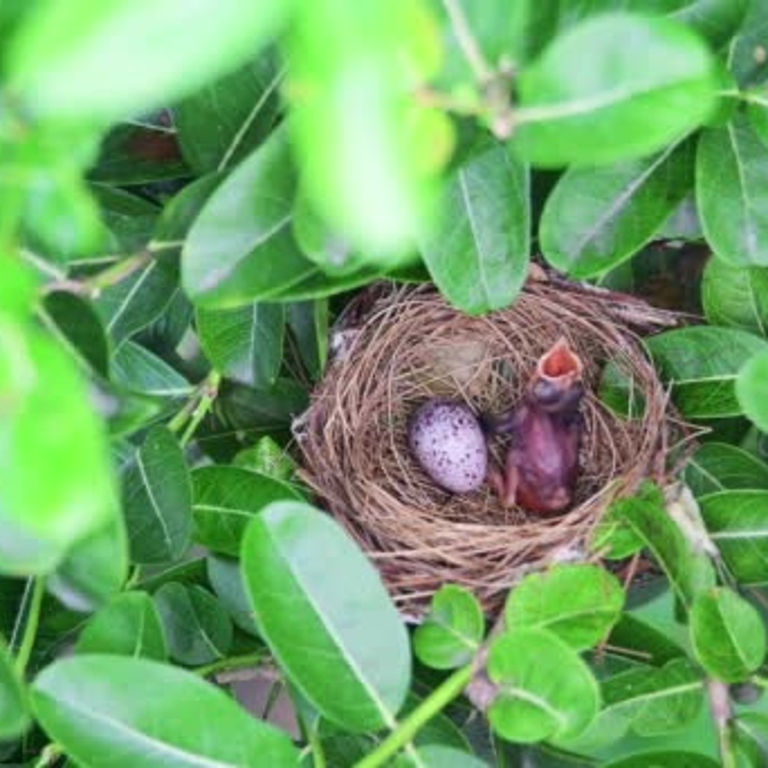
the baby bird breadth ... 22 millimeters.
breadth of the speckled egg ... 18 millimeters.
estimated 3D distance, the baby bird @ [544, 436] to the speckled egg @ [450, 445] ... 28 millimeters.
